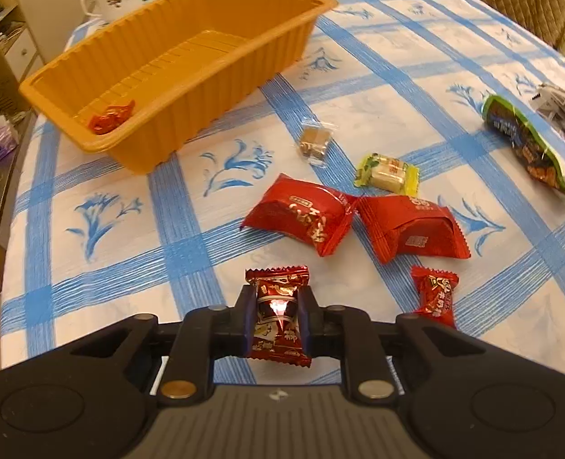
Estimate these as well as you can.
Q1. Depth of the table at (400, 74) from the viewer?
A1. around 0.305 meters

Q2. Please report the distance between the lens and the spot at pixel (203, 213).
A2. around 0.224 meters

Q3. Range to the orange tray at (214, 74)?
A3. around 0.226 meters

